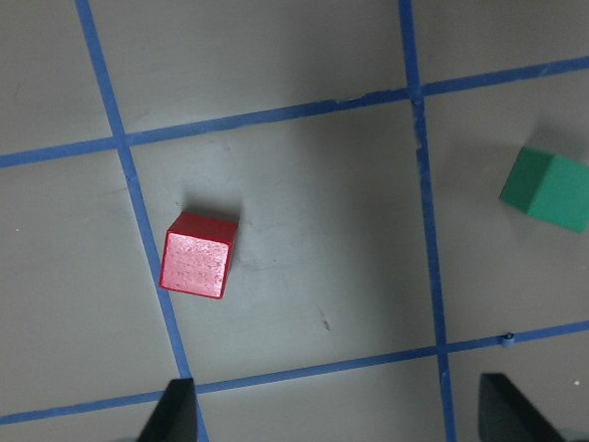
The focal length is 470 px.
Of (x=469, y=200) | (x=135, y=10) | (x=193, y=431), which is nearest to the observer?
(x=193, y=431)

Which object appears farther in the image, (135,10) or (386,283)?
(386,283)

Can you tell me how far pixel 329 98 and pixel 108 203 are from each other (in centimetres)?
20.0

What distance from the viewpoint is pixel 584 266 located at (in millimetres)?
414

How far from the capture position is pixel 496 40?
35.7cm

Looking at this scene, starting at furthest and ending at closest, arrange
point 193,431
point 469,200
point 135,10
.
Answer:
1. point 469,200
2. point 135,10
3. point 193,431

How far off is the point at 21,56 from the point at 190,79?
0.418 ft

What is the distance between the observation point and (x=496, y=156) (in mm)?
383

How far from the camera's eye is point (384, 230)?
400mm

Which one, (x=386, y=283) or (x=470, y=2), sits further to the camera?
(x=386, y=283)

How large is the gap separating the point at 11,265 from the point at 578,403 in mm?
545

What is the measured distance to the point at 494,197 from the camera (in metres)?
0.393

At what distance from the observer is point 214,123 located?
0.370 m

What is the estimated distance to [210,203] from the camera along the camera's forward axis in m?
0.390

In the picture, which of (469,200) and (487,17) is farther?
(469,200)

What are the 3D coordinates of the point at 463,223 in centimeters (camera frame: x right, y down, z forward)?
(14.5, 0.2, 39.9)

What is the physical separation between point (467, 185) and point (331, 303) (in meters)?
0.156

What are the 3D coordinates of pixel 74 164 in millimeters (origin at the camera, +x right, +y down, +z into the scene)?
(-178, -46, 377)

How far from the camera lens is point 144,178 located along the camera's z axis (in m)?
0.382

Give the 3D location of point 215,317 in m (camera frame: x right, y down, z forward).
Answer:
(-0.072, 0.087, 0.421)

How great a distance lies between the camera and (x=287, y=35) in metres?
0.352

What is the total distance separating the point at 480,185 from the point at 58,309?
0.382 m

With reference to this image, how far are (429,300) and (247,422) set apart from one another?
212 mm
